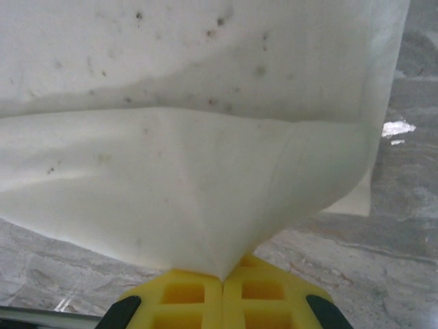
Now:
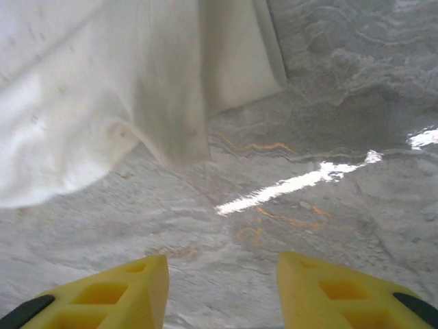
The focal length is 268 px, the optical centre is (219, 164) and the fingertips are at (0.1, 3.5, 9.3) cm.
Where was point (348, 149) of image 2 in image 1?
[391, 248]
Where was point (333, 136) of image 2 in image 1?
[384, 238]
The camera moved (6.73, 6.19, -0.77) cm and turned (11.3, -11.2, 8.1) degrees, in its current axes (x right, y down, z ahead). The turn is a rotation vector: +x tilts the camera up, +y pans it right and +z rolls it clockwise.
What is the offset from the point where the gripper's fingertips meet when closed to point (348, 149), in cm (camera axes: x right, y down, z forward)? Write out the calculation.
Same point in image 1: (391, 248)
Lens distortion: small
Corrected for the turn = (391, 248) rotated by (-11.3, 11.2, -8.1) degrees = (516, 295)
Parallax in x = 516 - 348 = 168 px
Pixels from centre = 516 - 219 = 297 px
Depth = (focal length * move right - pixels from centre * move ahead) / parallax = (268 * 6.73 - 297 * (-0.77)) / 168 = (1803.64 - (-228.69)) / 168 = 2032.33 / 168 = 12.1 cm
Right of the camera = (x - centre x) * depth / focal length = (348 - 219) * 12.1 / 268 = 5.8 cm
Down from the camera = (y - centre y) * depth / focal length = (149 - 164) * 12.1 / 268 = -0.7 cm
Offset = (right, down, depth) - fingertips = (5.8, -0.7, 12.1) - (0.1, 3.5, 9.3) = (5.7, -4.2, 2.8) cm
Between the fingers? no
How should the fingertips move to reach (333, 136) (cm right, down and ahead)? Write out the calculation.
Same point in image 1: (384, 238)
Lens distortion: small
Corrected for the turn = (384, 238) rotated by (-11.3, 11.2, -8.1) degrees = (501, 282)
Parallax in x = 501 - 333 = 168 px
Pixels from centre = 501 - 219 = 282 px
Depth = (focal length * move right - pixels from centre * move ahead) / parallax = (268 * 6.73 - 282 * (-0.77)) / 168 = (1803.64 - (-217.14)) / 168 = 2020.78 / 168 = 12.0 cm
Right of the camera = (x - centre x) * depth / focal length = (333 - 219) * 12.0 / 268 = 5.1 cm
Down from the camera = (y - centre y) * depth / focal length = (136 - 164) * 12.0 / 268 = -1.3 cm
Offset = (right, down, depth) - fingertips = (5.1, -1.3, 12.0) - (0.1, 3.5, 9.3) = (5.0, -4.8, 2.7) cm
Between the fingers? no
